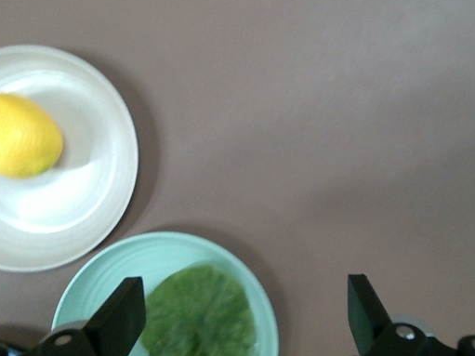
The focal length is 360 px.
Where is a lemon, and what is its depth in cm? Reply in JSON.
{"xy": [18, 142], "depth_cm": 27.7}
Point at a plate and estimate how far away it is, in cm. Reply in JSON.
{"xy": [38, 223], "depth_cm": 32.5}
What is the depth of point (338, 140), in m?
0.340
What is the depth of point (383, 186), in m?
0.339
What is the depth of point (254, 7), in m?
0.342
